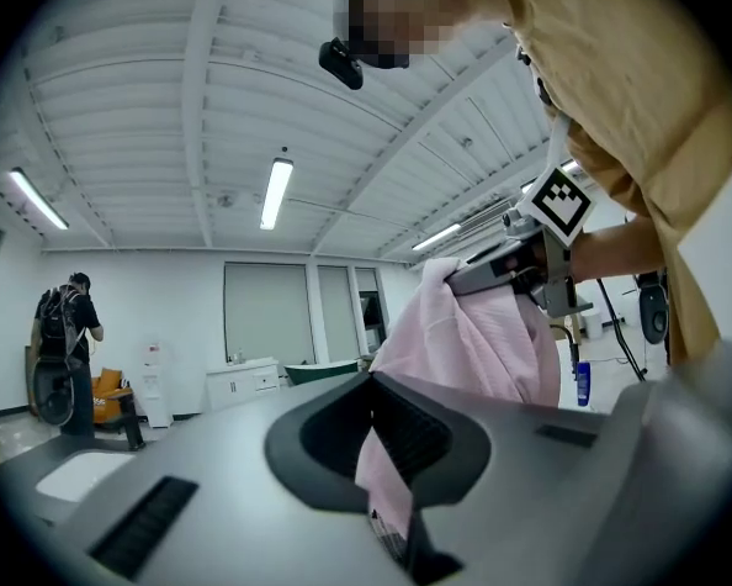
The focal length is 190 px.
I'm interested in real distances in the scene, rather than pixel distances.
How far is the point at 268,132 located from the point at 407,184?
1861 mm

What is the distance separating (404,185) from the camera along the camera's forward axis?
2374mm

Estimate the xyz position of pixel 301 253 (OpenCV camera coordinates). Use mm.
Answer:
(-1346, -813, 3689)

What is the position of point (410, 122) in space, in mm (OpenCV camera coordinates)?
(449, -1690, 1408)

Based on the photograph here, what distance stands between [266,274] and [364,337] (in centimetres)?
237.6

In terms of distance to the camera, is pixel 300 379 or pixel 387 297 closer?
pixel 300 379

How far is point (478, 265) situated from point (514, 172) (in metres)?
3.167

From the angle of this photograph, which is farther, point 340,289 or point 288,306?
point 340,289

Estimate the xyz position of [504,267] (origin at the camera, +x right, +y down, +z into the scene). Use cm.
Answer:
(15.2, -2.7, 17.5)

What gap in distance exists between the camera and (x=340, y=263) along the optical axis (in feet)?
13.788

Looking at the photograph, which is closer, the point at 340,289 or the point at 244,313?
the point at 244,313

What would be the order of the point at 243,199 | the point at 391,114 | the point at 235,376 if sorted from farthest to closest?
the point at 235,376, the point at 243,199, the point at 391,114

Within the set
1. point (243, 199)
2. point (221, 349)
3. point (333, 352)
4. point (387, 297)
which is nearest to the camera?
point (243, 199)

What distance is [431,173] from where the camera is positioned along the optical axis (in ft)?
7.141

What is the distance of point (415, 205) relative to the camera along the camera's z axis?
9.462 ft

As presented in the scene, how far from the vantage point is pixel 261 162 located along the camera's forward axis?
1.561m

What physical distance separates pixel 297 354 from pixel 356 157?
10.738ft

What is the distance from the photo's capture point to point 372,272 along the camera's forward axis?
15.788 feet

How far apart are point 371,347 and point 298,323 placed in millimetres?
1851

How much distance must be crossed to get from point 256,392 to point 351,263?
322.5 cm

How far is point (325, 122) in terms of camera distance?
1317 mm

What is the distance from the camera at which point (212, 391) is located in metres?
1.912

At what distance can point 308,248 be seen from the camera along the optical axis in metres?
3.546
